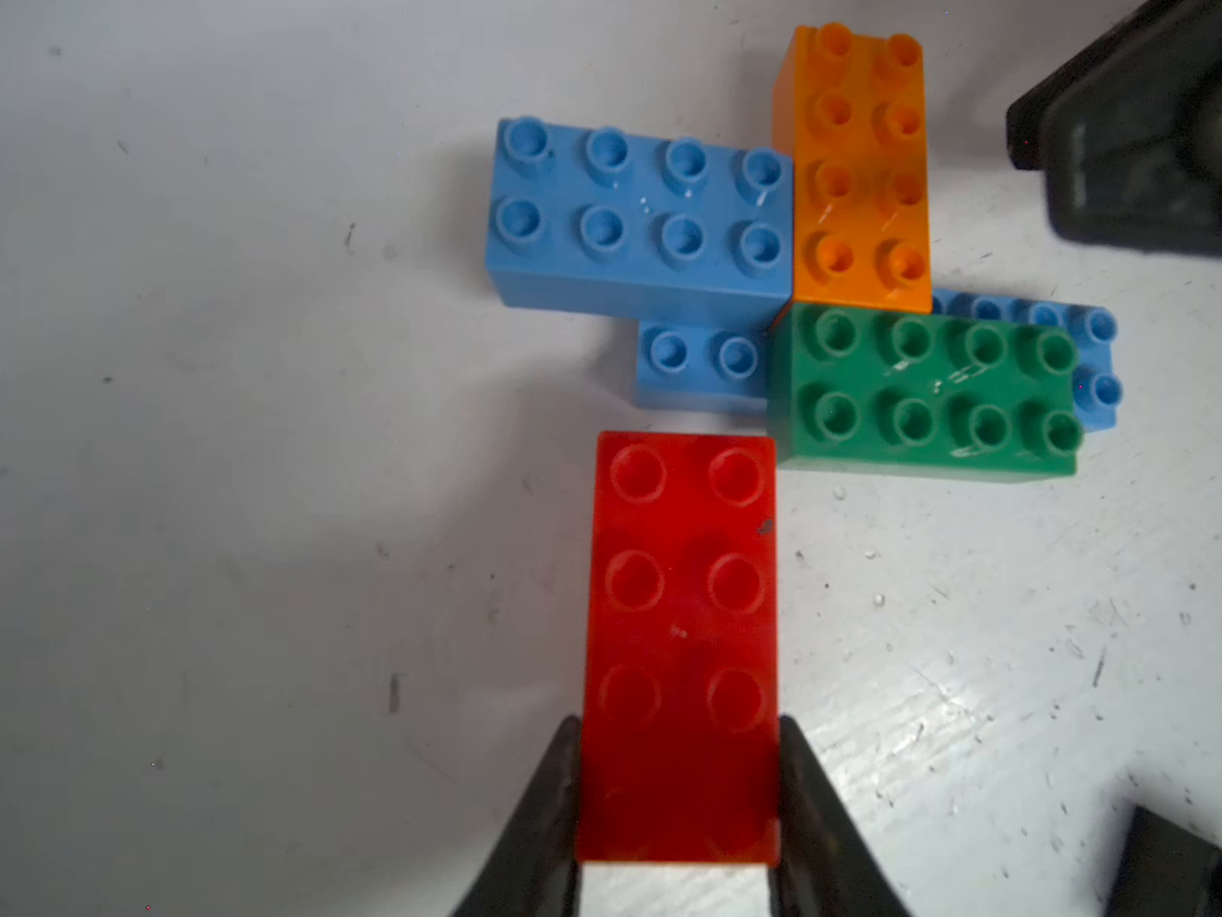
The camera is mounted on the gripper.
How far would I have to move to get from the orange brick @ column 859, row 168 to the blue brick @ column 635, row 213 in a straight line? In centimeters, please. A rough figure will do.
5 centimeters.
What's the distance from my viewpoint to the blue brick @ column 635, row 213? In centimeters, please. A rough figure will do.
11 centimeters.
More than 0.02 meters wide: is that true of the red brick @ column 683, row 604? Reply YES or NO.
YES.
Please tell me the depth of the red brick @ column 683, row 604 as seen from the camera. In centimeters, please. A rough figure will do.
8 centimeters.
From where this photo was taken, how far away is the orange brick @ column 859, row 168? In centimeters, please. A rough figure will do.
11 centimeters.
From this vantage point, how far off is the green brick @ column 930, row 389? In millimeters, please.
108 millimeters.
